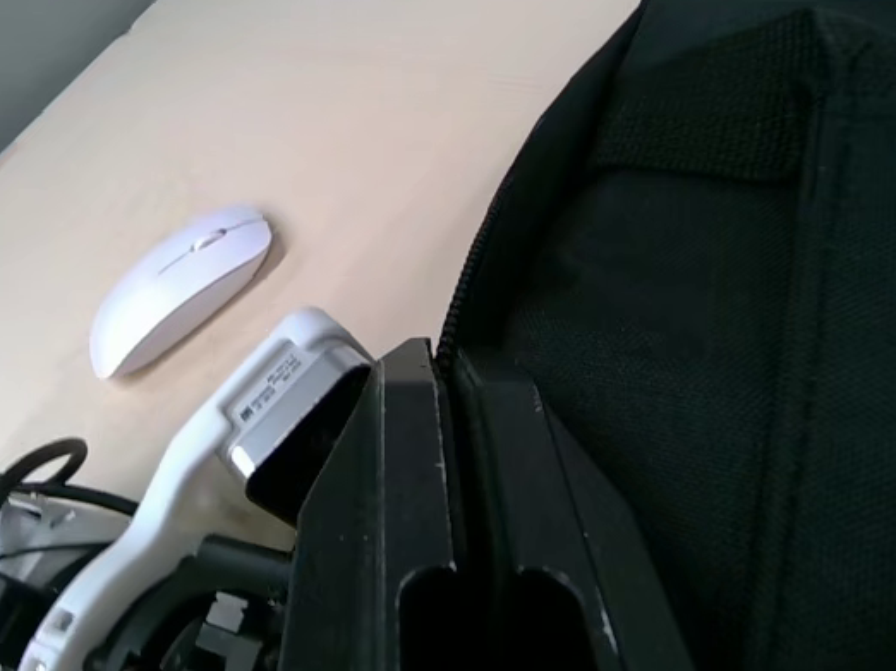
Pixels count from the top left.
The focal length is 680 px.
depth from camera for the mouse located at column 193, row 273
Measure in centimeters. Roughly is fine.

I'd estimate 31 centimeters.

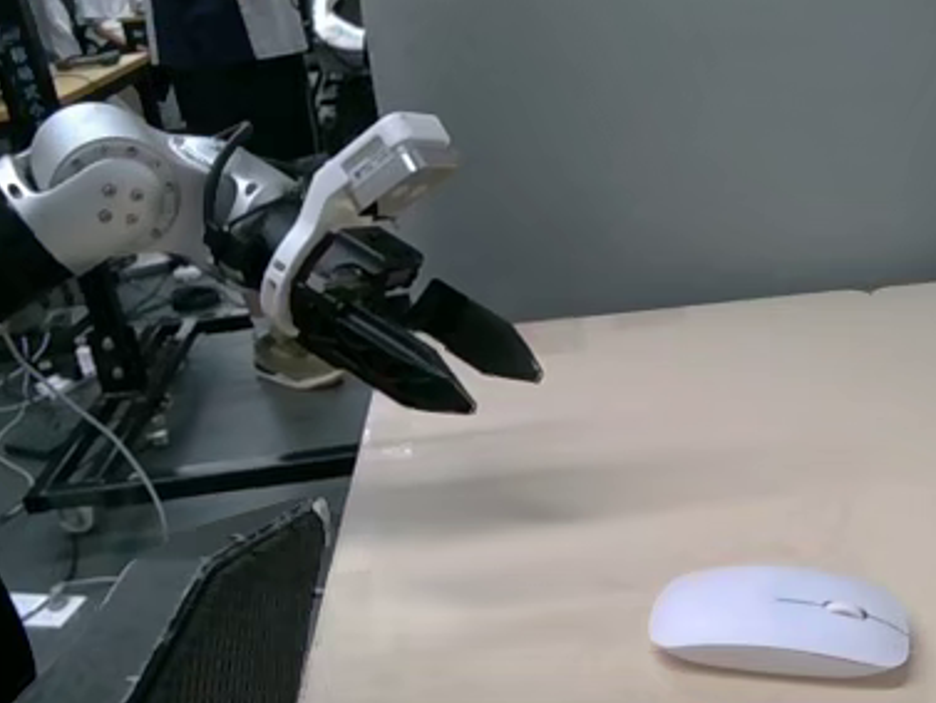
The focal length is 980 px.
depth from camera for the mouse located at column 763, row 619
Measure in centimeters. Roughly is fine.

I'd estimate 41 centimeters.

